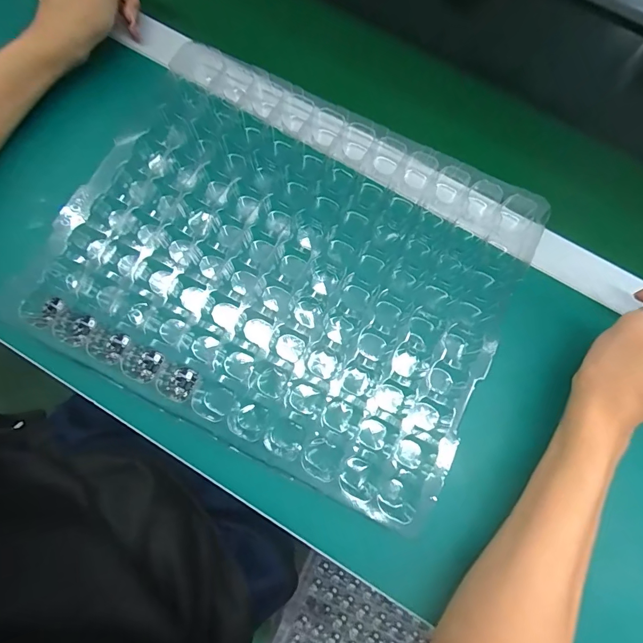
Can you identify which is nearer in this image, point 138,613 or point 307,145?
point 138,613

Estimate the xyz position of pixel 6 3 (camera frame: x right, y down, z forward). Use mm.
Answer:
(-306, -309, 355)

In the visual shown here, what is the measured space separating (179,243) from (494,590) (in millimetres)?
349

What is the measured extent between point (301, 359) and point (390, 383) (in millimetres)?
76

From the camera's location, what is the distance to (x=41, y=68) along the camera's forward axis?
0.326 metres

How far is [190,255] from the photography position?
330mm

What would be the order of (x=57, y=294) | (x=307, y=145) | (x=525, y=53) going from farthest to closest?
(x=525, y=53) → (x=307, y=145) → (x=57, y=294)

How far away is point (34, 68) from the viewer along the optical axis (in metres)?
0.323

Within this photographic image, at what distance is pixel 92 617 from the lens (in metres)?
0.263

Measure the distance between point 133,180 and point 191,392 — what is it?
194 millimetres

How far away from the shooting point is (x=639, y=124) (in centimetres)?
91.4

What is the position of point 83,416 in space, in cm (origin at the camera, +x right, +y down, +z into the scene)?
(-26.1, 10.2, 42.2)

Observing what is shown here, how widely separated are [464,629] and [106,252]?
0.385 metres

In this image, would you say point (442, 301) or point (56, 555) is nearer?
point (56, 555)

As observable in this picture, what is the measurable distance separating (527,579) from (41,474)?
1.316ft

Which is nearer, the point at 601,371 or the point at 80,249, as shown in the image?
the point at 601,371

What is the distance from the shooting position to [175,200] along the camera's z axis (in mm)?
331

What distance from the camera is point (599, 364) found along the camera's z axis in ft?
0.927

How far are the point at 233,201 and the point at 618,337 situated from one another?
323 millimetres

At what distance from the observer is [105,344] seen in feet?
1.026

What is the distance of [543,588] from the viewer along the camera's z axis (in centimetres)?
25.2

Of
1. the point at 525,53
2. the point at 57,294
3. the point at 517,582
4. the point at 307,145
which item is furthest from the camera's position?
the point at 525,53

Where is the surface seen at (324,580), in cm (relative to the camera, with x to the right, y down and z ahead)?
(0.4, 46.5, 71.9)
